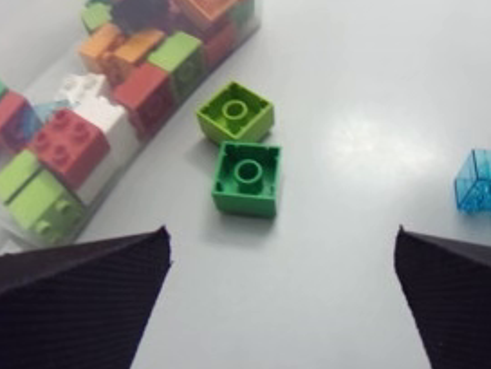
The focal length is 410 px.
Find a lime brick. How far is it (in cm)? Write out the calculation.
Location: (235, 113)
Edges: (212, 142), (258, 96)
Span in pixels = √((258 − 212)² + (142 − 96)²) = 65 px
Physical span ≈ 3.7 cm
Depth = focal length × physical span ÷ span in pixels = 410 × 3.7 ÷ 65 = 23.3 cm
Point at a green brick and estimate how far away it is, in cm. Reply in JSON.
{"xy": [246, 178], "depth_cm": 21.6}
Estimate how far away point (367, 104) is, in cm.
25.6
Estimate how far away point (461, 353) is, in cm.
6.8
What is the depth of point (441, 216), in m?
0.207
